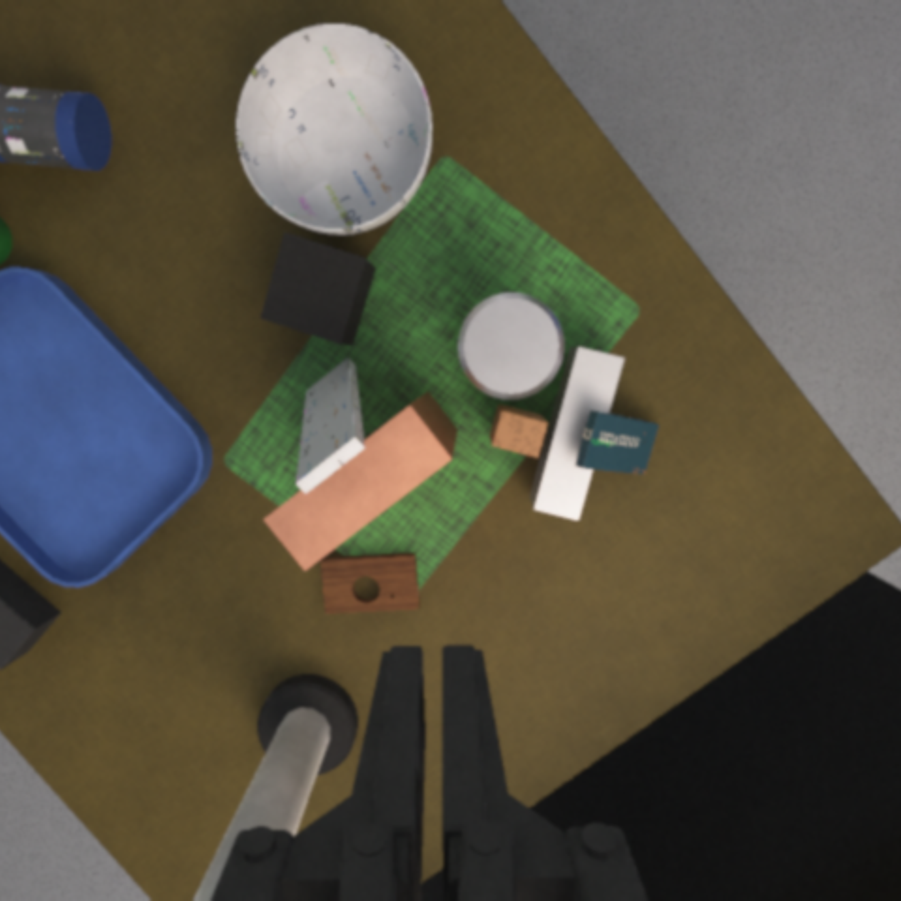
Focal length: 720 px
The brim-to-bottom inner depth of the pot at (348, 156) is 61 mm.
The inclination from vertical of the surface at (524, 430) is 90 deg.
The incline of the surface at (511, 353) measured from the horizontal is 0 deg.
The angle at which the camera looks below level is 82 deg.
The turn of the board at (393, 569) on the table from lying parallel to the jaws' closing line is 3 deg.
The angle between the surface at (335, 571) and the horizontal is 0 deg.
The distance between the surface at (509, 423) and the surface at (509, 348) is 70 mm.
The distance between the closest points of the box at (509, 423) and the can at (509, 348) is 11 mm.
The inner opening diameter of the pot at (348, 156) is 143 mm.
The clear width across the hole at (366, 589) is 25 mm.
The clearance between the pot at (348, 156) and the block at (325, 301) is 8 mm.
